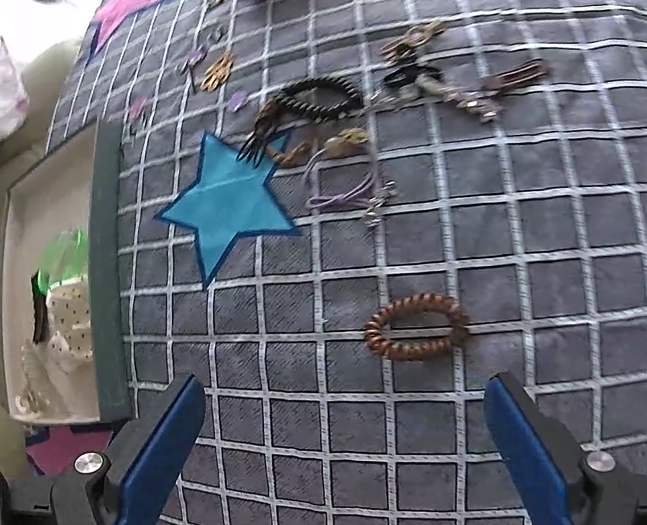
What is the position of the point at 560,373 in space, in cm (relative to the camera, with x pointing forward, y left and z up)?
(20.2, -13.7, -6.5)

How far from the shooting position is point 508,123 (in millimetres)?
239

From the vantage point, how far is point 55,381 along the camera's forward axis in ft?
1.14

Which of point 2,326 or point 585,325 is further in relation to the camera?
point 2,326

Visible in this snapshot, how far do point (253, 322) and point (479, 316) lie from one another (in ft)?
0.49

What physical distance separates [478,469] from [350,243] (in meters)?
0.16

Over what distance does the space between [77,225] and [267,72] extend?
0.25m

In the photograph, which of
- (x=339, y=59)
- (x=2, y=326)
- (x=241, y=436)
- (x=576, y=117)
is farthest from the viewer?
(x=2, y=326)

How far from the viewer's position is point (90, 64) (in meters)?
0.45

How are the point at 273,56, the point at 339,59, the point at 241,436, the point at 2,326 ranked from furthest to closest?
the point at 2,326
the point at 273,56
the point at 339,59
the point at 241,436

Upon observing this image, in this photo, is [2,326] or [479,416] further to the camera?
[2,326]

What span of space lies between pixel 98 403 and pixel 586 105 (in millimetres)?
426

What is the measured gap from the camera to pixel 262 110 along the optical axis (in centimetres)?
30.4

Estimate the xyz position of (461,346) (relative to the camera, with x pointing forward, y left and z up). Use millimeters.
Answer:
(225, -81, -49)

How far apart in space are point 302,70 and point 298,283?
6.81 inches

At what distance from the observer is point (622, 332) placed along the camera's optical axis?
7.54 inches

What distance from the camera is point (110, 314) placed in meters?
0.32

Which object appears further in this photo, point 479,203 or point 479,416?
point 479,203

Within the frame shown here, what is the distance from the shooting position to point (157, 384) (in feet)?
0.98

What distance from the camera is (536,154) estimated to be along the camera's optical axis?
229 mm

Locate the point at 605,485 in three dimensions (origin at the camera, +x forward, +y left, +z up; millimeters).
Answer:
(57, -55, -44)

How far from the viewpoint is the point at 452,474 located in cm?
21.3

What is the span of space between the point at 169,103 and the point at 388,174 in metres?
0.24
